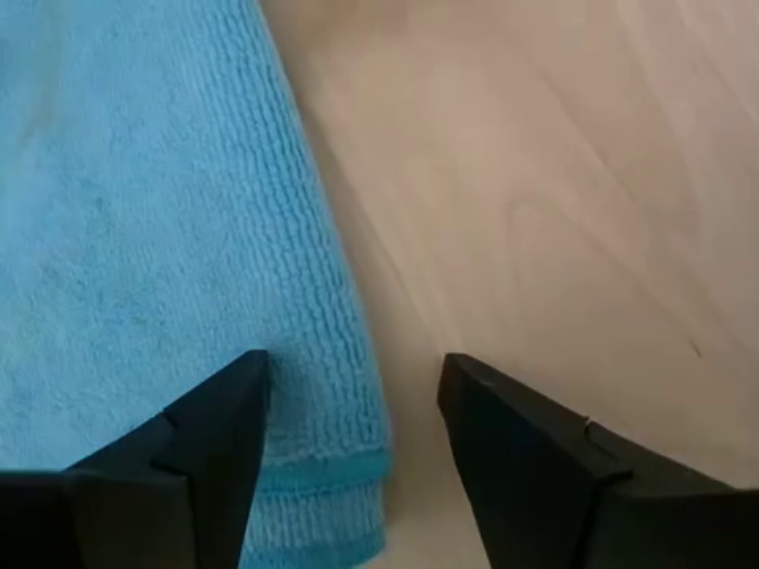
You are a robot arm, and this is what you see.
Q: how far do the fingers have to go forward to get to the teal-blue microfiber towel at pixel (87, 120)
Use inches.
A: 2.3
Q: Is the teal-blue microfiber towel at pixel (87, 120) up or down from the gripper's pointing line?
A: up
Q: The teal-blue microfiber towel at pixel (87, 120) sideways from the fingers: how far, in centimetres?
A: left: 7.5
